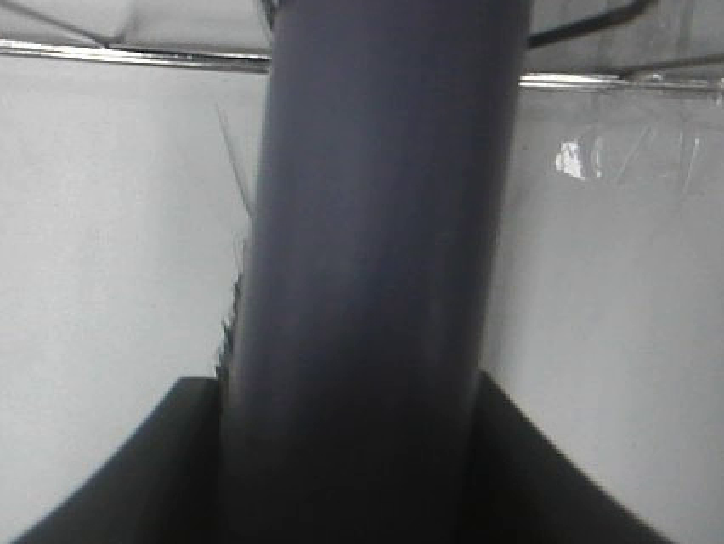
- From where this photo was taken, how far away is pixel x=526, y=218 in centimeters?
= 19.1
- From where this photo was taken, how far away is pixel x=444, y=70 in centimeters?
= 9.3
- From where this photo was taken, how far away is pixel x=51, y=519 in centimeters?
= 8.1
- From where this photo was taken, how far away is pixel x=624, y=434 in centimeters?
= 20.6
